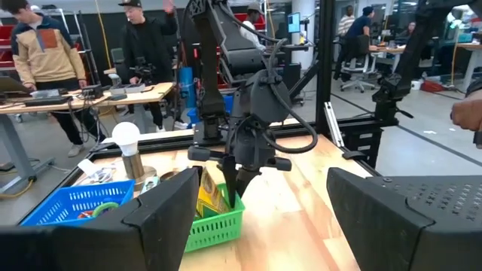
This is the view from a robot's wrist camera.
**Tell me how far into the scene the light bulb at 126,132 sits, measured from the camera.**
546 mm

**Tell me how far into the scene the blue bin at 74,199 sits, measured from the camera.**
490 mm

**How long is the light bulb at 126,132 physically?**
78 mm

